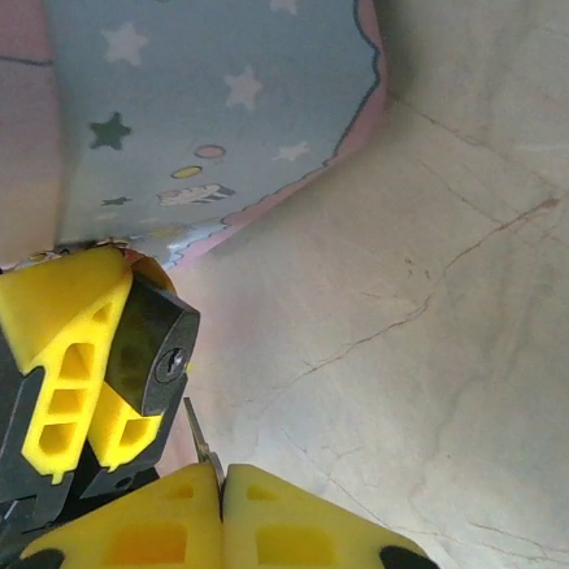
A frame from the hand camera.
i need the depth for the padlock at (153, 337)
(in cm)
13.1 centimetres.
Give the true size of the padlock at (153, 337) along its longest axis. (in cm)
3.3 centimetres.
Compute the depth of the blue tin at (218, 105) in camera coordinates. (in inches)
3.4 inches.
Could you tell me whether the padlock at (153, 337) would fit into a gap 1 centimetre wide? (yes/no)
No.
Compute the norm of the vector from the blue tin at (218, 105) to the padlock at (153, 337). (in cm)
6.4 centimetres.
